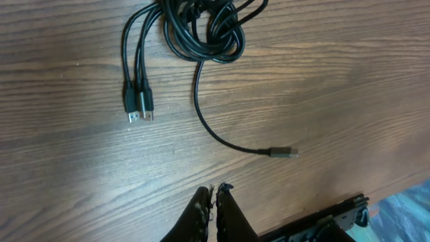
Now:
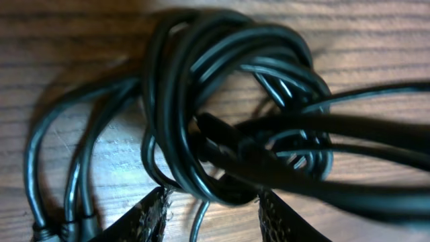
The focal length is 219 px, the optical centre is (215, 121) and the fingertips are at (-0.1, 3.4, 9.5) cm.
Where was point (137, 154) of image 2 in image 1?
[160, 48]
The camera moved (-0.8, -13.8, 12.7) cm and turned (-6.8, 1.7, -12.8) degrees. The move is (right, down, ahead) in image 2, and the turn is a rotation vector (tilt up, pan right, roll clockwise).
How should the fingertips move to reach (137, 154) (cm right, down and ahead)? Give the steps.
Match in image 1: (160, 48)
Lens distortion: small
Corrected for the turn = (160, 48) rotated by (6.8, -1.7, 12.8) degrees = (172, 5)
Shift in y = 5 - 154 = -149 px
Pixels from centre = 5 - 121 = -116 px
Depth = (focal length · move down - pixels from centre · move ahead) / shift = (219 · (-13.8) - (-116) · 12.7) / (-149) = (-3022.2 - (-1473.2)) / (-149) = -1549 / (-149) = 10.4 cm
Right of the camera = (x - centre x) · depth / focal length = (137 - 215) · 10.4 / 219 = -3.7 cm
Down from the camera = (y - centre y) · depth / focal length = (154 - 121) · 10.4 / 219 = 1.6 cm
Offset = (right, down, depth) - fingertips = (-3.7, 1.6, 10.4) - (-0.1, 3.4, 9.5) = (-3.6, -1.8, 0.9) cm
If I closed now, would that point be between the fingertips? no
